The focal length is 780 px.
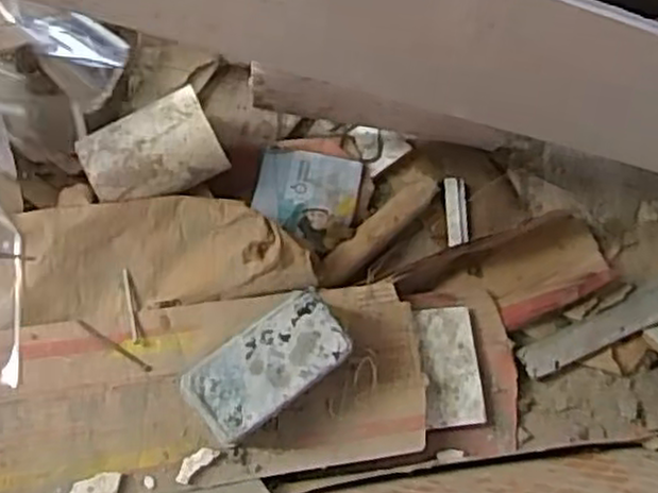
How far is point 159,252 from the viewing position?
71.4 centimetres

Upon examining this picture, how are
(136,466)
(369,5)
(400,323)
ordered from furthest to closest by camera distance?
(369,5)
(400,323)
(136,466)

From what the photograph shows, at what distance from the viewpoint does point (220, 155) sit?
2.386 feet

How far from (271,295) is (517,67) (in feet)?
1.27

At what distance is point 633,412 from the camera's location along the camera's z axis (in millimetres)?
788

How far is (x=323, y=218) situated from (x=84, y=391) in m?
0.28

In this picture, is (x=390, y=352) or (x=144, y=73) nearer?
(x=390, y=352)

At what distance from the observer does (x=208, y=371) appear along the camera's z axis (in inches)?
24.67

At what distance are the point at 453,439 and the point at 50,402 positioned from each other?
38.0 cm

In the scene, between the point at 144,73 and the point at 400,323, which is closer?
the point at 400,323

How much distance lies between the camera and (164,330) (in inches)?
27.27

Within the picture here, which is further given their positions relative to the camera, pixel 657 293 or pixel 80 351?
pixel 657 293

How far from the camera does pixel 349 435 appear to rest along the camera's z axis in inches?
27.60

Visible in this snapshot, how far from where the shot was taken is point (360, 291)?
29.06 inches

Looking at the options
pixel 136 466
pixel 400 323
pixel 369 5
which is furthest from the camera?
pixel 369 5

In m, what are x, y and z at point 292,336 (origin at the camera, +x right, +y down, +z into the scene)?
(-0.030, 0.075, 0.649)

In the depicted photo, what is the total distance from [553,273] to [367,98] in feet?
0.84

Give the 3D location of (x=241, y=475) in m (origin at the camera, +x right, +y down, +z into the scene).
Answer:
(-0.077, 0.203, 0.685)

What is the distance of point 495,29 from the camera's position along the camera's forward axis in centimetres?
85.9

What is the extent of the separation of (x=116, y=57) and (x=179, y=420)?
1.072 feet

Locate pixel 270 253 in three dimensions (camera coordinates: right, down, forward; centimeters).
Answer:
(-5.4, 0.6, 71.1)

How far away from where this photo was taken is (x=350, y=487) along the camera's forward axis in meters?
0.70

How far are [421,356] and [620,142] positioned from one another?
340 mm
